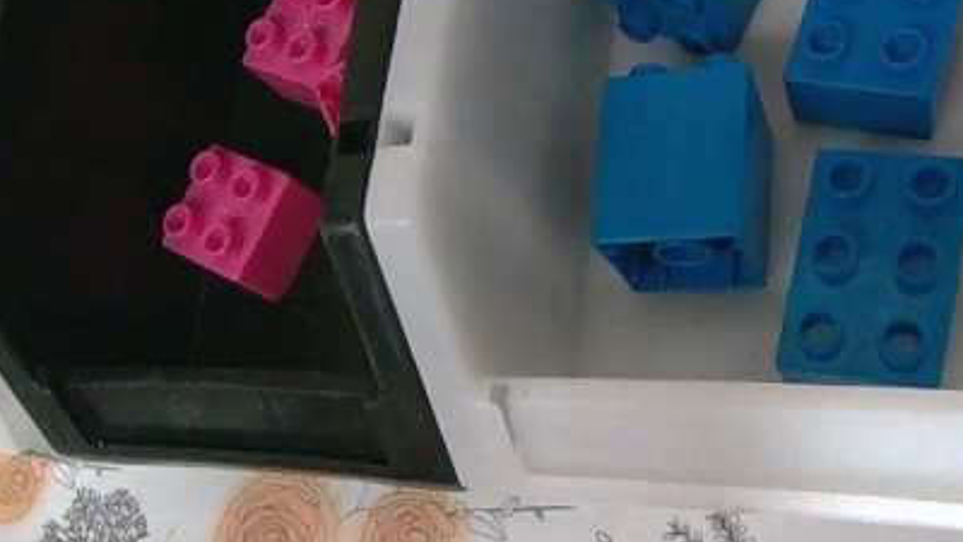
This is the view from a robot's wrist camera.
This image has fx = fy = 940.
- How wide is the pink brick @ x=246, y=222 where the fingers would close on it? Measure in centimetres.
- 3.7 cm
- distance camera the dark-blue studded plastic brick @ x=889, y=215
Measure in centimetres.
- 18.6 cm
- What is the true 3D distance from the dark-blue studded plastic brick @ x=889, y=215 to the pink brick @ x=246, y=222? Measure in centimetres.
- 16.4 cm
- For this image, determine the depth of the pink brick @ x=246, y=222. Measure in centimetres.
- 25.0 cm
